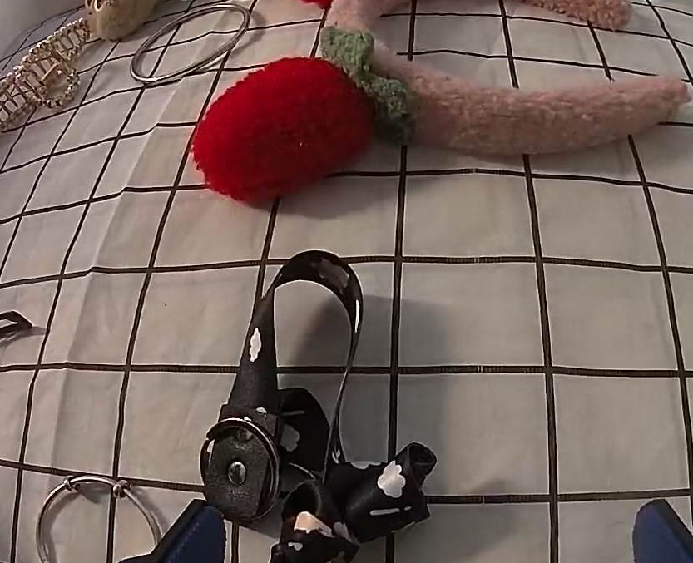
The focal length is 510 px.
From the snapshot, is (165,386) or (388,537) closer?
(388,537)

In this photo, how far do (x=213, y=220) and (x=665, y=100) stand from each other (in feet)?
0.613

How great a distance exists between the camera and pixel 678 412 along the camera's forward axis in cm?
13.3

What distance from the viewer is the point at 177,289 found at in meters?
0.183

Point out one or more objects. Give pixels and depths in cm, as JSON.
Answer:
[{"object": "strawberry headband", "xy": [428, 76], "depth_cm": 17.4}, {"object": "black flower-print strap", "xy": [303, 442], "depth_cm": 14.4}]

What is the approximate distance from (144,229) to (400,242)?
10.5cm

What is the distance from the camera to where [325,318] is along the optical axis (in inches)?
6.58

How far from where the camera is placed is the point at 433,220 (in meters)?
0.179

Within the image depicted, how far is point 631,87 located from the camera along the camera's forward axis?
17.2 cm

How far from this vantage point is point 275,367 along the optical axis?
0.483ft

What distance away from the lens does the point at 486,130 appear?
0.580 ft

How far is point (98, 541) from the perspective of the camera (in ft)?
0.466

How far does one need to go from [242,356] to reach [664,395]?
13.4 centimetres

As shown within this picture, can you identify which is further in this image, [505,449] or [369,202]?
[369,202]

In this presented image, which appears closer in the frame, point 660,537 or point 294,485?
point 660,537

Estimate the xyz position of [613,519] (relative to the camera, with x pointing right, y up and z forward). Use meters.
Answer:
(0.076, -0.067, 0.121)

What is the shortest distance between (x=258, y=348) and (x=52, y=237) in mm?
135

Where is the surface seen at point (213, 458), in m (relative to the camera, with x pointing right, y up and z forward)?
(-0.041, -0.051, 0.142)
